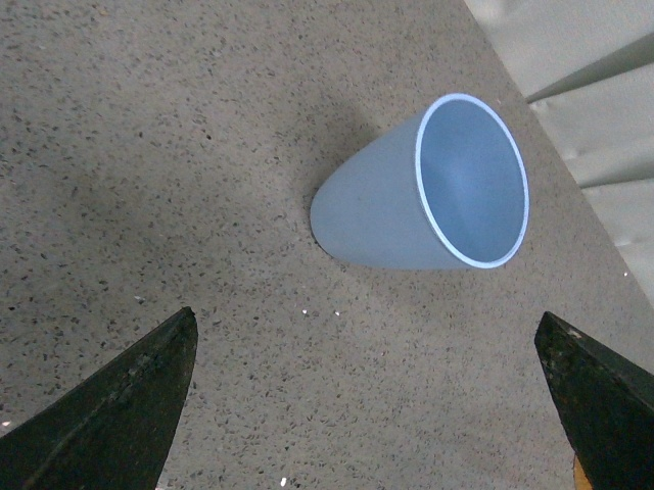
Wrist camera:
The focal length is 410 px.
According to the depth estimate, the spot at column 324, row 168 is 0.264 meters from the camera.
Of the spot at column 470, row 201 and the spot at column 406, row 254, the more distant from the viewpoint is the spot at column 470, row 201.
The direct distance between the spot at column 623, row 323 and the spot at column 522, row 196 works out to 0.401 meters.
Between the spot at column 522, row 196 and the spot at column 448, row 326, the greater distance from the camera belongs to the spot at column 448, row 326.
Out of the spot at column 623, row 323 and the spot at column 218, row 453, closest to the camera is the spot at column 218, row 453.
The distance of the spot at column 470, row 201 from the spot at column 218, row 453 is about 0.187 meters.
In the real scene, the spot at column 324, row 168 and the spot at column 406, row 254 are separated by 0.101 meters, point to point.
